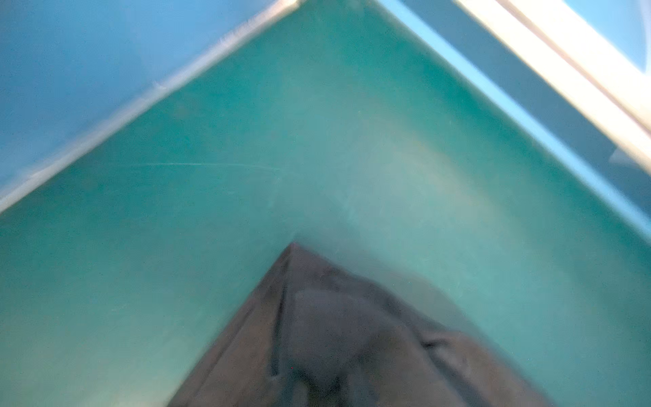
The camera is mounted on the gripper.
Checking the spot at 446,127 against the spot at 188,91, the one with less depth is the spot at 188,91.
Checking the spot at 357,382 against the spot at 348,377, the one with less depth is the spot at 348,377.
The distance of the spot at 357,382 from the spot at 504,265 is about 17.1 cm.
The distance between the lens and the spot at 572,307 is 22.2 cm.
